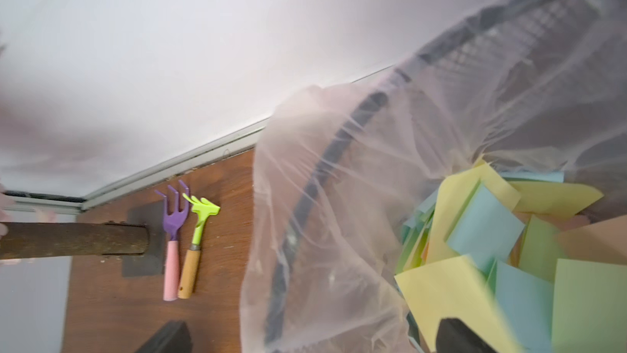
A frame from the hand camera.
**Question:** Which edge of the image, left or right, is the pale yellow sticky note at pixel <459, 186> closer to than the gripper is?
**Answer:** right

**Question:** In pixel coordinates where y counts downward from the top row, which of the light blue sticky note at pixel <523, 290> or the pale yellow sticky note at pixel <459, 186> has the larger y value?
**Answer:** the light blue sticky note

